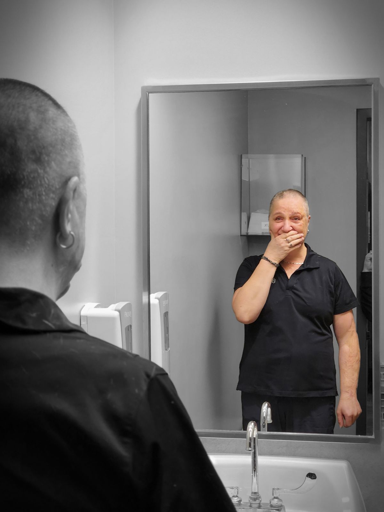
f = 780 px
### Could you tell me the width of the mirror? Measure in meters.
0.60 m.

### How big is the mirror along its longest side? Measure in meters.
0.91 m.

